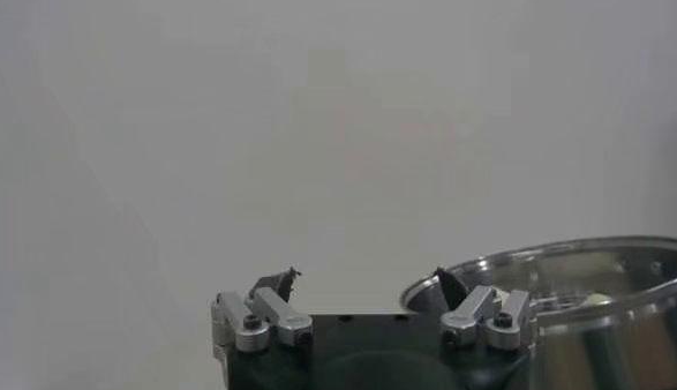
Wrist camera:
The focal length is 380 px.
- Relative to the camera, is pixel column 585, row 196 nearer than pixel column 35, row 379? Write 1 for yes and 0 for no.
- 0
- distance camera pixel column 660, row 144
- I'd estimate 83.6 centimetres.
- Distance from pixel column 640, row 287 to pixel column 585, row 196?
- Somewhere around 42.4 centimetres.
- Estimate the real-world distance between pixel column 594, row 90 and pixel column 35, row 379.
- Somewhere around 121.0 centimetres.
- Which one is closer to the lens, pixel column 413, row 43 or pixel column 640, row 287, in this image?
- Pixel column 640, row 287 is nearer the lens.
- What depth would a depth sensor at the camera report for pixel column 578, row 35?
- Looks like 81.8 centimetres.
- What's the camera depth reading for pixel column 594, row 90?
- Looks like 81.7 centimetres.
